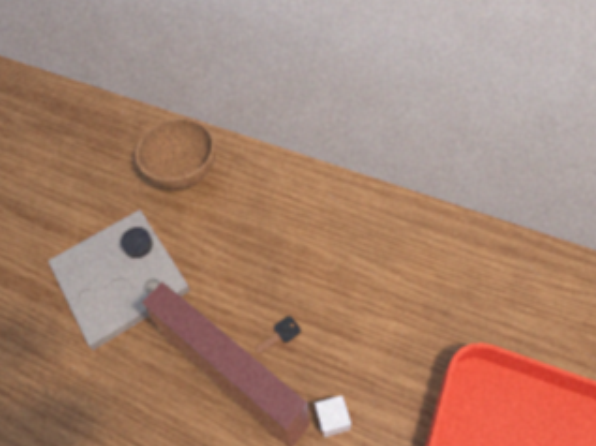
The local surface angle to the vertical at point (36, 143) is 90 deg.
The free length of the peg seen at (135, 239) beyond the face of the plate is 1.3 centimetres.
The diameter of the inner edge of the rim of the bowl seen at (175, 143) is 8.6 centimetres.
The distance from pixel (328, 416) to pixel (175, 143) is 37.0 centimetres.
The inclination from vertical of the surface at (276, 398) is 90 deg.
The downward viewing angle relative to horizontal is 59 deg.
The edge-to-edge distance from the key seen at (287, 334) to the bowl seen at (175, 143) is 18.6 centimetres.
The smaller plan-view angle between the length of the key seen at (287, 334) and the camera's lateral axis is 37 deg.
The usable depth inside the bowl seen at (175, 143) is 3.9 centimetres.
